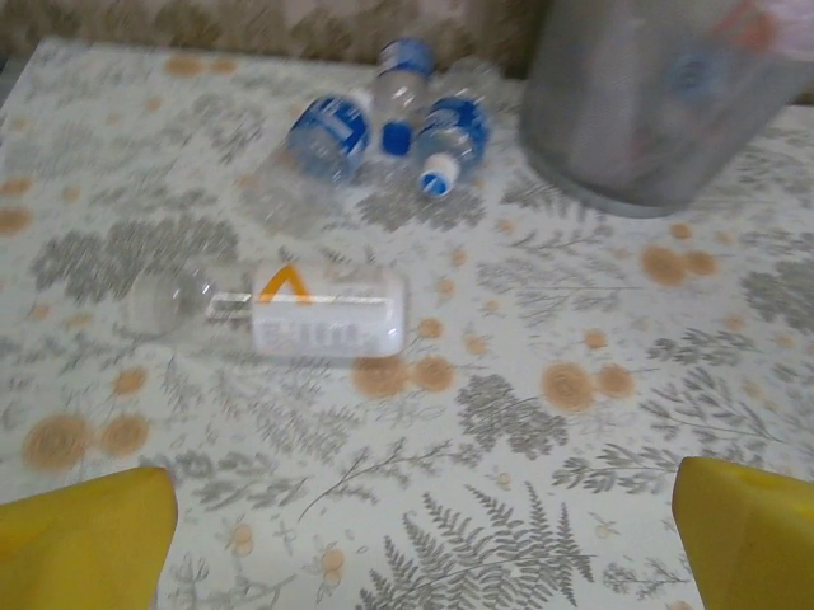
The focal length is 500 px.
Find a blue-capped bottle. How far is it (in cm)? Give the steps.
Pixel: (453, 136)
Opposite edges: (426, 118), (488, 138)
Apparent size = √((488 − 426)² + (138 − 118)²) = 65 px
True size ≈ 5.9 cm
Depth = focal length × true size ÷ apparent size = 500 × 5.9 ÷ 65 = 45.4 cm
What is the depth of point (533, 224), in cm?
47.2
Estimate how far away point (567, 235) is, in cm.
47.0
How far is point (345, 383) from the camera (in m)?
0.365
